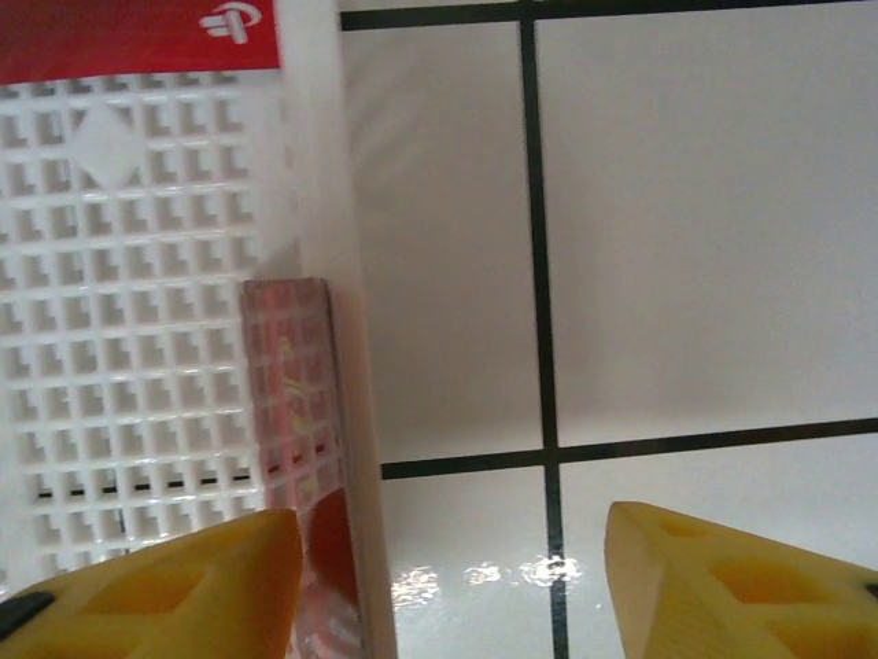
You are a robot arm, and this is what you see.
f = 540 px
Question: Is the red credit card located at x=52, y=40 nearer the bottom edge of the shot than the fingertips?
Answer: no

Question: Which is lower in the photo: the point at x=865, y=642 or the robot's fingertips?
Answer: the point at x=865, y=642

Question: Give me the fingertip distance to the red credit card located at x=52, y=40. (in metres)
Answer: 0.114

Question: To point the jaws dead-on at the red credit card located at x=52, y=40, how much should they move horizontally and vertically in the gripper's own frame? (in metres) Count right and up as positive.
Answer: -0.072, 0.077

